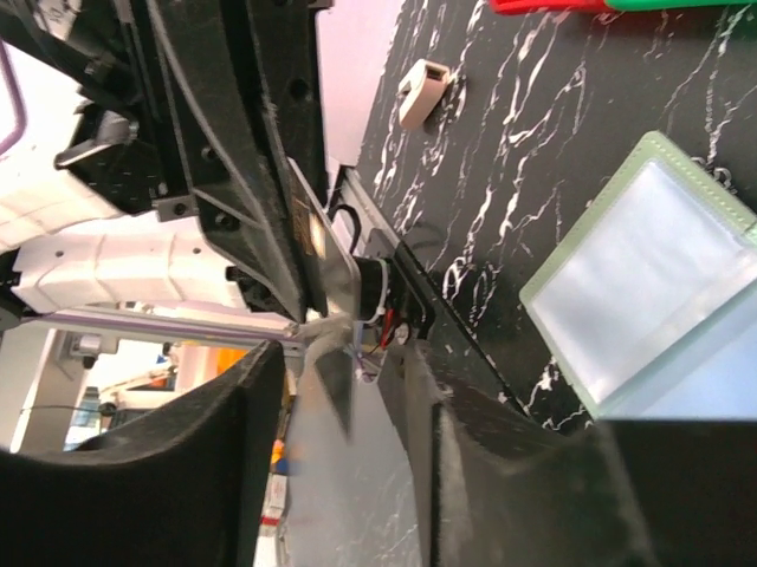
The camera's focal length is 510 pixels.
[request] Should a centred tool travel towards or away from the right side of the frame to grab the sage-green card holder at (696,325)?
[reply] towards
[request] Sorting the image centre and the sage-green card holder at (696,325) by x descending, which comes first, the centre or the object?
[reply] the object
